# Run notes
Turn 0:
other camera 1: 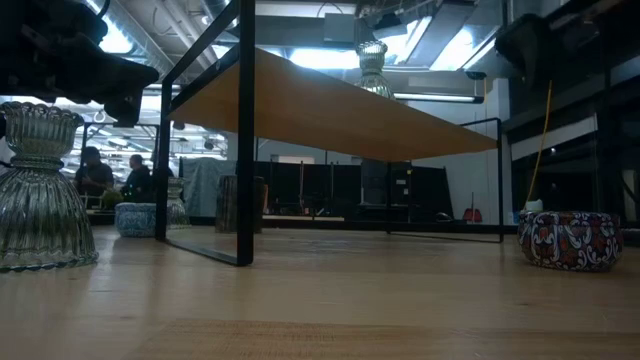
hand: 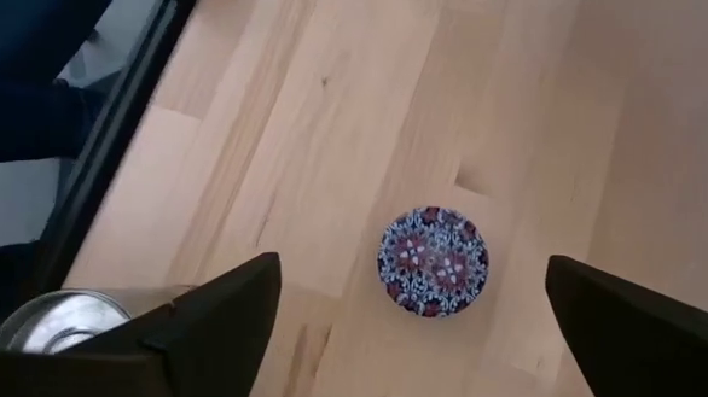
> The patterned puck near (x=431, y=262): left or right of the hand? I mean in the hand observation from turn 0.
right
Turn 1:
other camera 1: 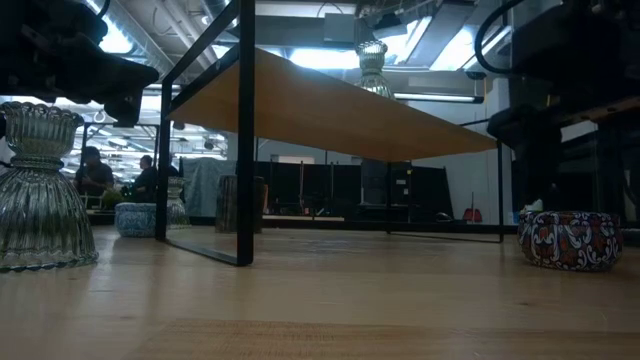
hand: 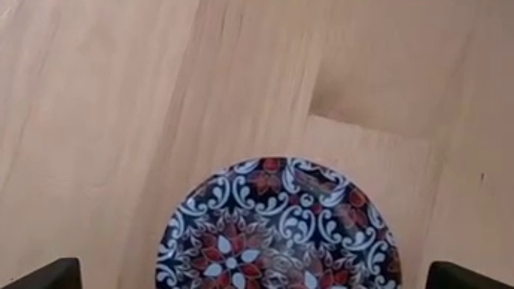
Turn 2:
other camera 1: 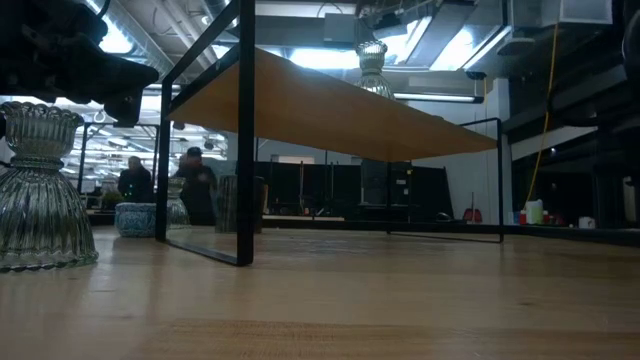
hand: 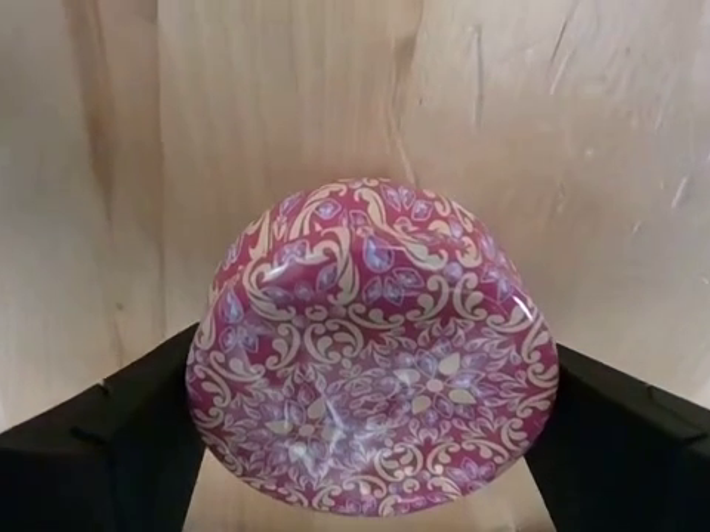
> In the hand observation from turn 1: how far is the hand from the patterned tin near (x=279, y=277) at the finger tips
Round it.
approximately 1 cm
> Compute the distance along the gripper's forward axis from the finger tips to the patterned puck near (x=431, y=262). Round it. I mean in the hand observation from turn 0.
approximately 10 cm
